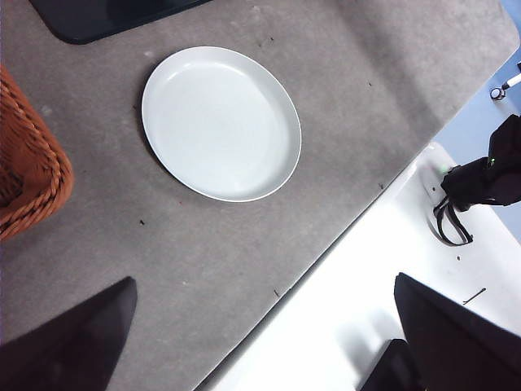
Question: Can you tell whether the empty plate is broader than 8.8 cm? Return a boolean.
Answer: true

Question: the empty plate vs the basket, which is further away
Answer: the empty plate

